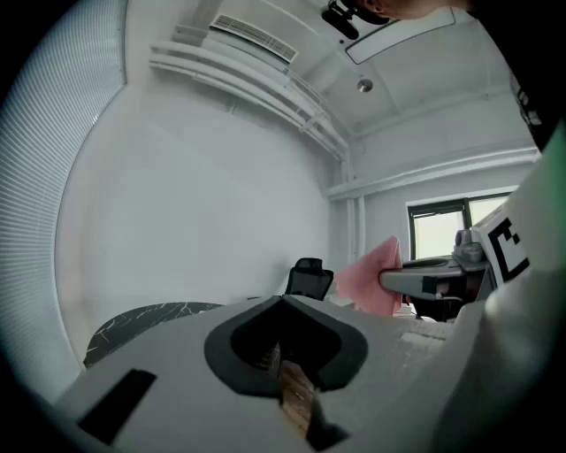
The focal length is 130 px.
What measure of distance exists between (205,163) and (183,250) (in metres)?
0.813

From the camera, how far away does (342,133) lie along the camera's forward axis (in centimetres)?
201.7

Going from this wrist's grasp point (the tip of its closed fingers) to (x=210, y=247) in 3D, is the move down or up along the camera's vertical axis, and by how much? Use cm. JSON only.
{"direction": "down", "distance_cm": 11.4}

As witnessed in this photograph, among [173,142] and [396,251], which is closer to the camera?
[396,251]

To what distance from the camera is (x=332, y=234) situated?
7.082ft

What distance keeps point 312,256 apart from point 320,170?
1.456m

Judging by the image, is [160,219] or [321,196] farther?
[321,196]

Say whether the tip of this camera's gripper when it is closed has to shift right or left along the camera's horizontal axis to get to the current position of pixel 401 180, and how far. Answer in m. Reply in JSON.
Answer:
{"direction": "right", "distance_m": 1.491}

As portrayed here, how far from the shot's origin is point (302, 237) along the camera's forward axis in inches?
68.55

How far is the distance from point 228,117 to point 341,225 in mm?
2265

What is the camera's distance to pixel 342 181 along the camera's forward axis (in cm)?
203.7

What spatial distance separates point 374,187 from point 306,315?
6.800ft

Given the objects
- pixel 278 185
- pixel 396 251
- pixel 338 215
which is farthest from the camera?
pixel 338 215

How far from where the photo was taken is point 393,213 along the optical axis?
1572 millimetres

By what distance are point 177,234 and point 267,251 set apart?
2.853 ft

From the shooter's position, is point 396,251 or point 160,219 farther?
point 160,219

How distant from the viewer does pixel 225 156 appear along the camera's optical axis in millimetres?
1202

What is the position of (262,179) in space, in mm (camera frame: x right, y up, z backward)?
(-221, 552, -1445)

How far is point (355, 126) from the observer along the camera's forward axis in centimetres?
202.8

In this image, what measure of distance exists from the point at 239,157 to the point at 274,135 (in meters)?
0.695

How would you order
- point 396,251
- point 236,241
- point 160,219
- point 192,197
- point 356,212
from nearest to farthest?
point 396,251
point 160,219
point 192,197
point 236,241
point 356,212

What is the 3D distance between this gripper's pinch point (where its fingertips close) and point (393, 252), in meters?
0.136

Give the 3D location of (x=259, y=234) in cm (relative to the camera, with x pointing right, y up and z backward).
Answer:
(-23.1, -6.3, -137.1)

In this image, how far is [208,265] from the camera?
1.041 meters

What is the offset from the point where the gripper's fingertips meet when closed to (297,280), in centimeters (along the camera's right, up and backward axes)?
(16.8, -52.9, -131.7)

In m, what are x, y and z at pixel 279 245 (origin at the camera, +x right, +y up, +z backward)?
(-0.022, -0.201, -1.511)

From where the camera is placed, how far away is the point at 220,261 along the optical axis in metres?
1.109
